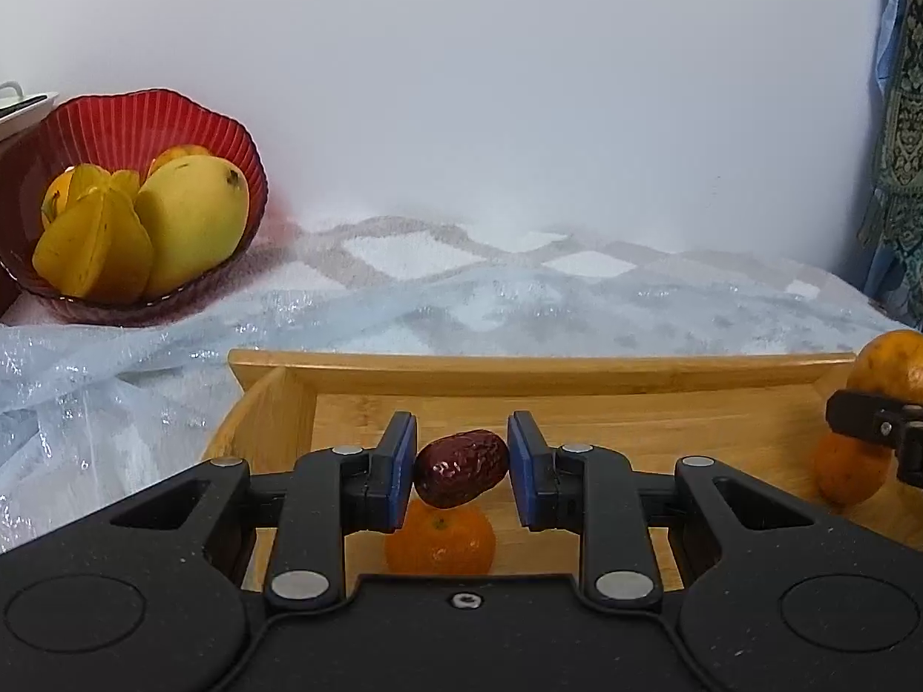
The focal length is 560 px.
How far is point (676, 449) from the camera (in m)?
0.248
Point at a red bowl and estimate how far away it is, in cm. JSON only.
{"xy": [172, 115], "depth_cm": 40.1}
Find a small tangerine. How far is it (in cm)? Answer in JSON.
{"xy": [439, 542], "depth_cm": 16.4}
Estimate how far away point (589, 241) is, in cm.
55.7
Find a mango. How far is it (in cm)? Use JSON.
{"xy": [194, 219], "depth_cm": 31.0}
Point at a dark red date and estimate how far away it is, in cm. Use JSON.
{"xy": [461, 468], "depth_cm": 13.2}
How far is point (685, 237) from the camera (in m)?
0.603
